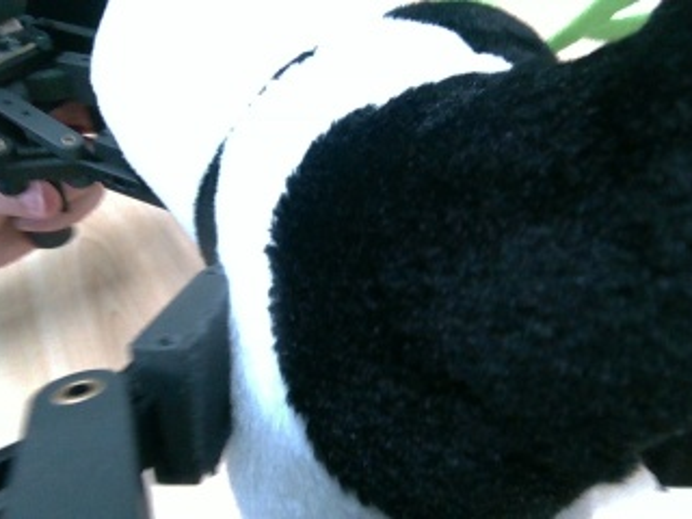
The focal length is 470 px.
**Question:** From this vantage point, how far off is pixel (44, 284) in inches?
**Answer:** About 14 inches.

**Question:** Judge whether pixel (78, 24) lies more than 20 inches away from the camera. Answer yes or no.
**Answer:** No.

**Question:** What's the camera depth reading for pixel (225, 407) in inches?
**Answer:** About 3 inches.

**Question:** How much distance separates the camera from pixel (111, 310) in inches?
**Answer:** About 12 inches.

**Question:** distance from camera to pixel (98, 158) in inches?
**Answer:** About 7 inches.

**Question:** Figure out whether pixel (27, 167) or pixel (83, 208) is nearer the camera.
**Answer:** Pixel (27, 167).

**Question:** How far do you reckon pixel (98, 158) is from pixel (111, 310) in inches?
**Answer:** About 6 inches.

